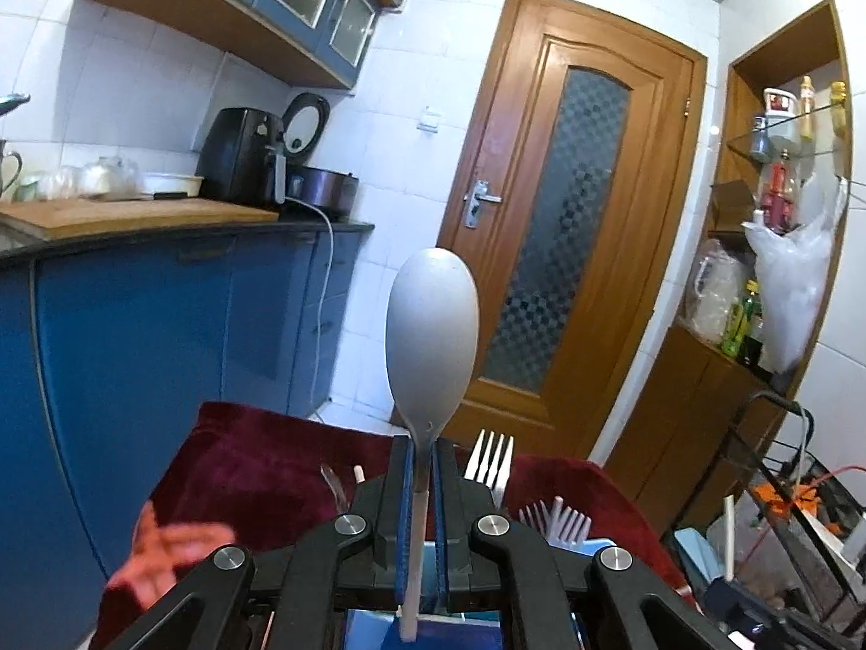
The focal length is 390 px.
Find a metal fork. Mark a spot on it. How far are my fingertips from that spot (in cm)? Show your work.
Where the fingertips would meet: at (425, 447), depth ~ 13.1 cm
Metal fork: at (489, 471), depth ~ 23.3 cm
Ahead = object depth - fingertip depth = 23.3 - 13.1 = 10.2 cm
Right of the fingertips ~ 3.9 cm
Down from the fingertips ~ 4.3 cm
Distance = sqrt(ahead**2 + right**2 + down**2) = sqrt(10.2**2 + 3.9**2 + 4.3**2) = 11.7 cm
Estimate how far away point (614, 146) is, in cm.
119.9
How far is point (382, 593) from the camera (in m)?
0.066
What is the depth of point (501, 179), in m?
1.308
